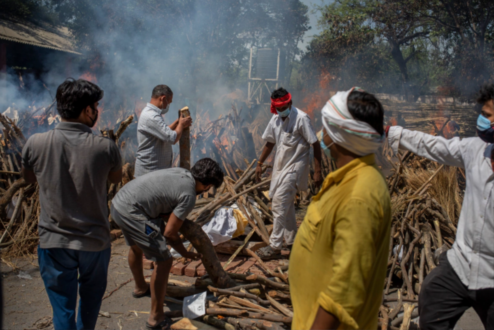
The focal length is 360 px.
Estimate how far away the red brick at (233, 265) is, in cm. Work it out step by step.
Edges: (222, 266), (245, 259)
True size ≈ 31.5 cm
Size in pixels = √((245 − 222)² + (266 − 259)²) = 24 px
Depth = focal length × true size ÷ size in pixels = 360 × 31.5 ÷ 24 = 472.5 cm
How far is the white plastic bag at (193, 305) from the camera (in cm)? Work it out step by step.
Edges: (194, 294), (194, 318)
True size ≈ 23.2 cm
Size in pixels = 318 − 294 = 24 px
Depth = focal length × true size ÷ size in pixels = 360 × 23.2 ÷ 24 = 348.0 cm
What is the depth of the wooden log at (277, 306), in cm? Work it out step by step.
Edges: (265, 294), (293, 315)
True size ≈ 33.5 cm
Size in pixels = √((293 − 265)² + (315 − 294)²) = 35 px
Depth = focal length × true size ÷ size in pixels = 360 × 33.5 ÷ 35 = 344.6 cm
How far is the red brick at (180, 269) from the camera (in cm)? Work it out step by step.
Edges: (170, 272), (189, 262)
True size ≈ 27.4 cm
Size in pixels = √((189 − 170)² + (272 − 262)²) = 21 px
Depth = focal length × true size ÷ size in pixels = 360 × 27.4 ÷ 21 = 469.7 cm
